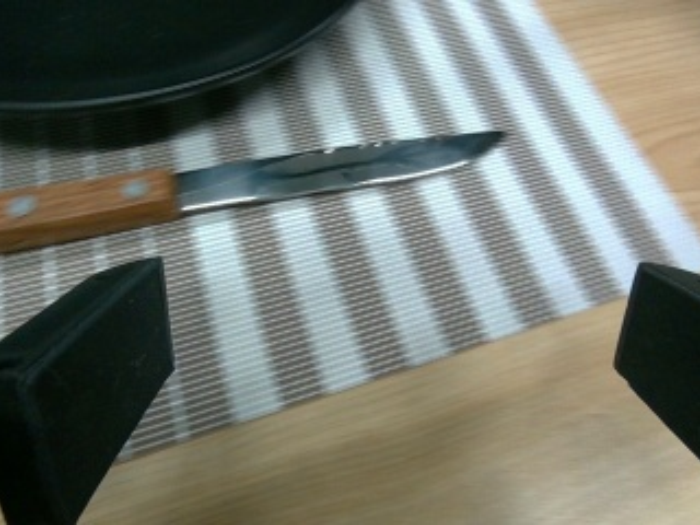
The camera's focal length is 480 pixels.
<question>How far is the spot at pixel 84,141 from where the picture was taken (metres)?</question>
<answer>0.143 m</answer>
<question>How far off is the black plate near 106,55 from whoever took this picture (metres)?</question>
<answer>0.146 m</answer>
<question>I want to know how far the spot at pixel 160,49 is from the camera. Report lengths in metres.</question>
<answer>0.150 m</answer>
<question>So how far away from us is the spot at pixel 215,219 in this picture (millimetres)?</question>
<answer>135 mm</answer>
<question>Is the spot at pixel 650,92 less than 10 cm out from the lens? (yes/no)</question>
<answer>no</answer>
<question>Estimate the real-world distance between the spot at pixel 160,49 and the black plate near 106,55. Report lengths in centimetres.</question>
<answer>1.6 cm</answer>
